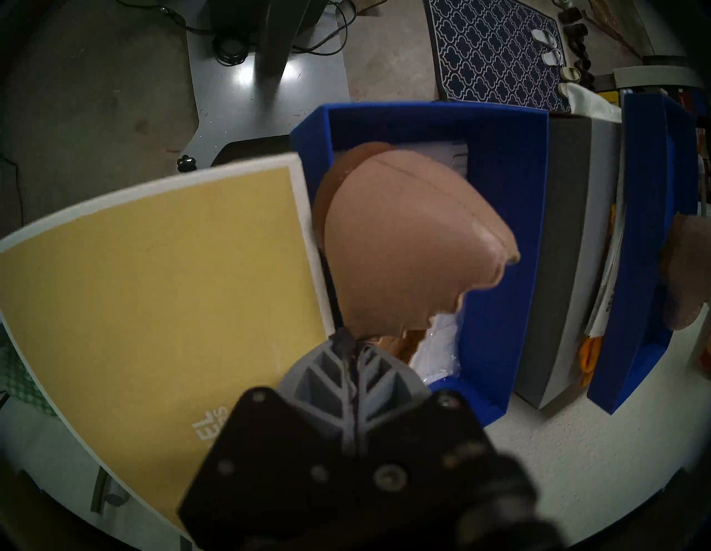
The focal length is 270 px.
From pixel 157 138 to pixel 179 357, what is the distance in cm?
107.2

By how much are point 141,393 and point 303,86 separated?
3.543 ft

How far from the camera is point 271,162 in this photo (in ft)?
0.34

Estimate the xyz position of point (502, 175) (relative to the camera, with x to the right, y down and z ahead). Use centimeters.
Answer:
(12.4, -7.7, 20.9)

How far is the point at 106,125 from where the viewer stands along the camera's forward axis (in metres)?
0.76

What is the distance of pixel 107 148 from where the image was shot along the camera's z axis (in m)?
0.78

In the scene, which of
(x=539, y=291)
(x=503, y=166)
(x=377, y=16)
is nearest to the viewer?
(x=503, y=166)

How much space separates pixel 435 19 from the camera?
1.07 m

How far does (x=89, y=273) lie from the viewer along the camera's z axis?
82 mm

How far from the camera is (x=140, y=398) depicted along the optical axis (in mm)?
102

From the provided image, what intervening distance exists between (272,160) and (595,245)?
25.1cm

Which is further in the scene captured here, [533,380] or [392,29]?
[392,29]

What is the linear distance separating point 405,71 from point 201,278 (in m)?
1.36

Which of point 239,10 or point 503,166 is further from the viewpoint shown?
point 239,10

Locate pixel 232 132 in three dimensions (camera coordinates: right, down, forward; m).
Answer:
(-0.404, -0.464, 0.865)

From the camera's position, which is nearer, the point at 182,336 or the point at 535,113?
the point at 182,336

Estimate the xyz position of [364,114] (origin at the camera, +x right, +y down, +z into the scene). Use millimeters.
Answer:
(7, -85, 143)

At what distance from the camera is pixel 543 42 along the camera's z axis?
4.119ft

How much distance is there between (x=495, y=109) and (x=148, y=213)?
0.20 metres

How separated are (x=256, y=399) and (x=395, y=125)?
7.81 inches

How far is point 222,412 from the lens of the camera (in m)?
0.12

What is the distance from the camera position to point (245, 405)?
7.3 centimetres

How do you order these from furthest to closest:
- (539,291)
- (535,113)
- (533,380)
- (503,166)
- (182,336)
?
(533,380) > (539,291) > (503,166) > (535,113) > (182,336)
